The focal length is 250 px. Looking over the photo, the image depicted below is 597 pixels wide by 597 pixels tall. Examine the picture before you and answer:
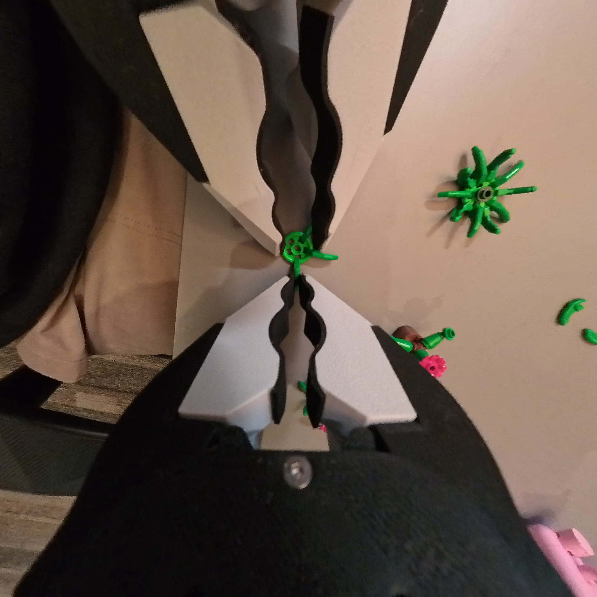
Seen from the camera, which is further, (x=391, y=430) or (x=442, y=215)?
(x=442, y=215)

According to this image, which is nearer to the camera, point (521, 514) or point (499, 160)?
point (499, 160)

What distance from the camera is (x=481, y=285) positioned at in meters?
0.16

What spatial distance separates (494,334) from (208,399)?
0.18 meters

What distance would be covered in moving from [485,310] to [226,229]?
0.17m

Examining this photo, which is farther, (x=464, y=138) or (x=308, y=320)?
(x=464, y=138)

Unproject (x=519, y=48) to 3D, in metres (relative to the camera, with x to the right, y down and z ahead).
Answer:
(0.105, -0.119, 0.119)

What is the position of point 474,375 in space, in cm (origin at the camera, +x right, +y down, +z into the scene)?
(12.5, 5.5, 17.8)

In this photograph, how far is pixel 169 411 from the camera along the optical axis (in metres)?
0.07

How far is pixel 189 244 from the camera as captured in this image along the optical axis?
0.489ft

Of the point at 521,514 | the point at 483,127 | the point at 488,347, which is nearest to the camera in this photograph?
the point at 483,127

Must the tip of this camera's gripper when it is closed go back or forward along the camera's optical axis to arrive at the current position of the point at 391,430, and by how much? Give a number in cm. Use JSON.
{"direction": "back", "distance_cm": 9.2}

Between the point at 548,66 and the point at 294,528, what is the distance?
210 mm

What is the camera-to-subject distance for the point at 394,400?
0.221 feet

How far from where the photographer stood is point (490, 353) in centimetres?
17.2

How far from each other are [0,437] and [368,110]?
363mm

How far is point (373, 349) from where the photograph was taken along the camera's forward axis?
0.08m

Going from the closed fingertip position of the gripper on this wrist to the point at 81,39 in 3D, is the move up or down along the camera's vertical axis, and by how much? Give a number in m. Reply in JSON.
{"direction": "up", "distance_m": 0.039}

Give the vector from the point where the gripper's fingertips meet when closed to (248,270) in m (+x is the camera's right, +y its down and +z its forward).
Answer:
(-0.031, -0.002, 0.001)

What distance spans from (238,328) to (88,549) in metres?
0.06

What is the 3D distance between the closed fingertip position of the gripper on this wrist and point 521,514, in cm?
29.6

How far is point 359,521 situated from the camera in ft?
0.14

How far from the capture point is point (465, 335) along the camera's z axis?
0.551ft

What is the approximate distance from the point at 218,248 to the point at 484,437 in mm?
242

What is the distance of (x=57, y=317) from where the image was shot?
19.3 centimetres

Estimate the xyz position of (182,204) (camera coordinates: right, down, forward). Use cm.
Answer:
(-8.0, -6.6, 17.5)

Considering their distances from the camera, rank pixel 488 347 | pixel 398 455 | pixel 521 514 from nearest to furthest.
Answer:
pixel 398 455
pixel 488 347
pixel 521 514
